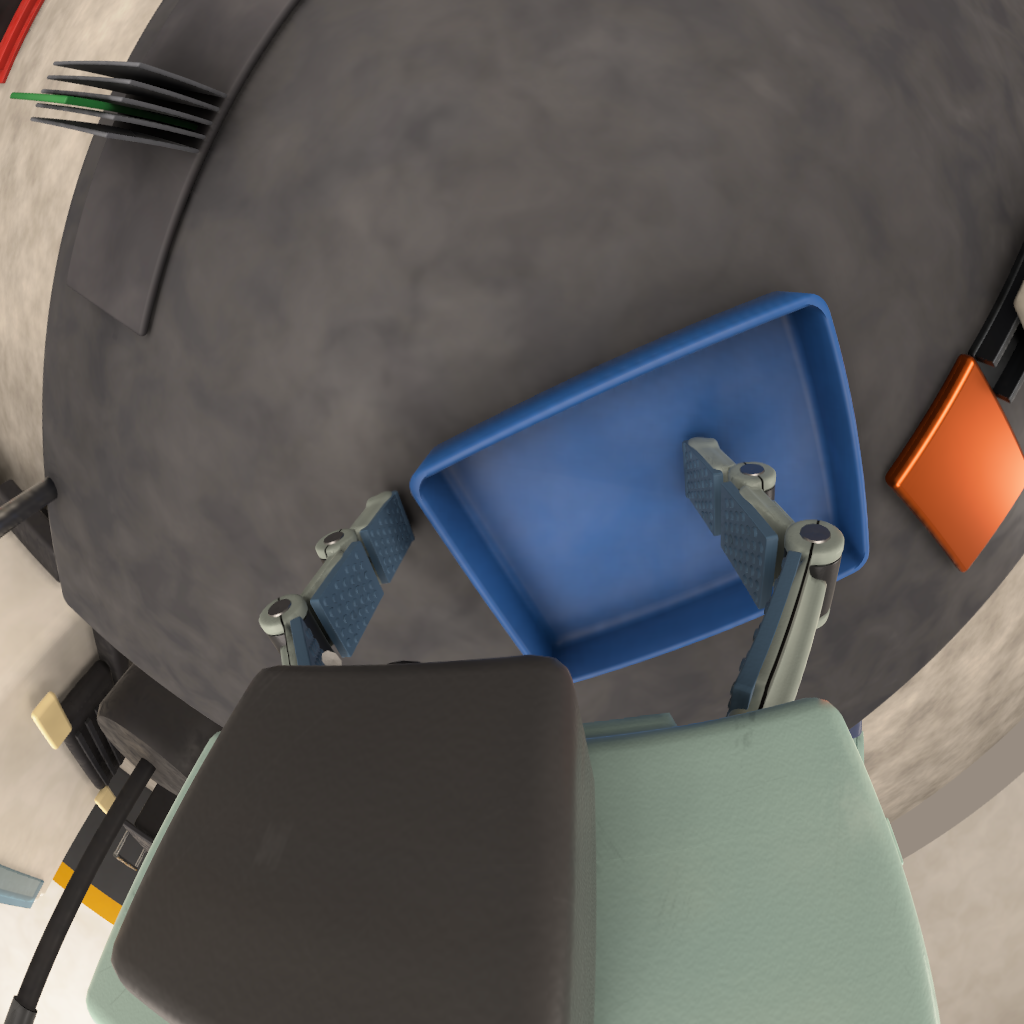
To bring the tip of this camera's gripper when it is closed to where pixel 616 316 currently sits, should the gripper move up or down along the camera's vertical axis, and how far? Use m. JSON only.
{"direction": "up", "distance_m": 0.067}

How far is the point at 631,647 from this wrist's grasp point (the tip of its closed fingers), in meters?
0.08

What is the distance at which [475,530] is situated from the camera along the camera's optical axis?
0.615ft

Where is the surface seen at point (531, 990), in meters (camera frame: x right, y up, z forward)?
(0.001, -0.022, 0.012)

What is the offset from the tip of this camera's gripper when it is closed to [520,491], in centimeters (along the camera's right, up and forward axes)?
(-0.8, 0.4, 0.9)

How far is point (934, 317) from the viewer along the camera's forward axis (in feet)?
0.41

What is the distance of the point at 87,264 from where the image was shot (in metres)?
0.14

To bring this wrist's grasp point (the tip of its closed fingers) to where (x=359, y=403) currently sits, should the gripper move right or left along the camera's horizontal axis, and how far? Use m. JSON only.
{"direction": "left", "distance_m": 0.074}

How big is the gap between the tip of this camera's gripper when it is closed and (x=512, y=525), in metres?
0.02

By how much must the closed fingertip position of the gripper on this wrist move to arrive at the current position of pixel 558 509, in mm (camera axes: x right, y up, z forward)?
(8, -3, 12)

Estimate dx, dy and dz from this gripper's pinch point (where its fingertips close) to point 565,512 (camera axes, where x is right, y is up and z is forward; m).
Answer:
(0.011, -0.004, 0.012)

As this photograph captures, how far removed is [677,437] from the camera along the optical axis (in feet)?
0.54

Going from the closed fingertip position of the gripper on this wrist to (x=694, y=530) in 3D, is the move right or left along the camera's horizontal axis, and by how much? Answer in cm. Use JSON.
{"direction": "right", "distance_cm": 6.7}

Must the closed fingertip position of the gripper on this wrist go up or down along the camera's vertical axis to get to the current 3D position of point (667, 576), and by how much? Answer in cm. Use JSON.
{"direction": "down", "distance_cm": 3.3}

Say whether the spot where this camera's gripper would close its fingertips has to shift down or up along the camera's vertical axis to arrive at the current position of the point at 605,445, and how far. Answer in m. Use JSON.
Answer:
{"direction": "up", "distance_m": 0.021}

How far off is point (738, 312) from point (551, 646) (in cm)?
16.9

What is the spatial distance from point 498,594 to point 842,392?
0.15 m

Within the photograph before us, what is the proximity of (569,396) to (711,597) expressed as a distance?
119mm

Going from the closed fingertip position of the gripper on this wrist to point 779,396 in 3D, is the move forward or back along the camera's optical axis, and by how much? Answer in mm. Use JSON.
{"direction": "back", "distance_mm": 21}

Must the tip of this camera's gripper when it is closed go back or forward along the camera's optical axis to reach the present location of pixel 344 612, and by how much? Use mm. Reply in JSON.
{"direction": "back", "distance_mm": 39}
